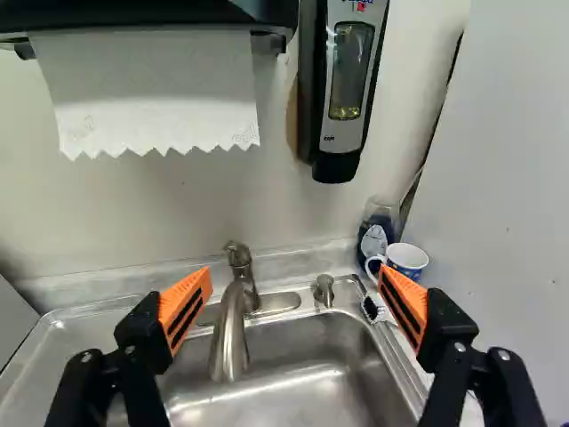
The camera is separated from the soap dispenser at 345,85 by 32 centimetres.
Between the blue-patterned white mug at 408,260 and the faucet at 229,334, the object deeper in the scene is the blue-patterned white mug.
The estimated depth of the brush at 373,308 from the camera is 48 centimetres.
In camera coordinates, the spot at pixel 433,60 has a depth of 40 centimetres.
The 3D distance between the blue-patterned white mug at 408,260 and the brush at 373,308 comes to 13 centimetres.
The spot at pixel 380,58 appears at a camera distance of 32 centimetres.
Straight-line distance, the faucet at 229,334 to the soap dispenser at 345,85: 39 centimetres.
